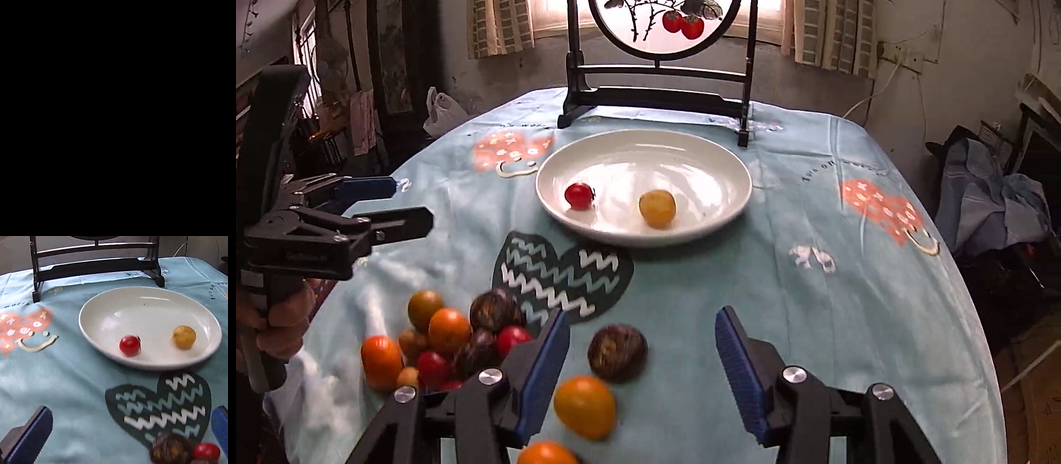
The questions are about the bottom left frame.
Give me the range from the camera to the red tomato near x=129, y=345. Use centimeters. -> about 29.2 centimeters
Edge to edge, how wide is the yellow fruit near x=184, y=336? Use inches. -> about 1.5 inches
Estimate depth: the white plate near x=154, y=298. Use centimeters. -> about 44.1 centimeters
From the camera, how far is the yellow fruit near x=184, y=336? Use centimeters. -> about 30.4 centimeters
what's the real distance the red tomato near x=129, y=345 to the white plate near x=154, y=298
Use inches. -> about 7.7 inches
